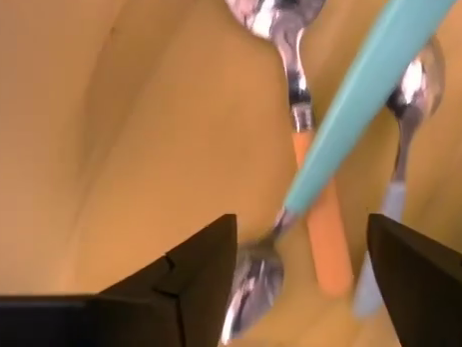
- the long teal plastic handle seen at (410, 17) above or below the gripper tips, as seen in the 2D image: above
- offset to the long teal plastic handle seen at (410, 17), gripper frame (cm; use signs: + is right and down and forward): 3.5, -6.7, 2.2
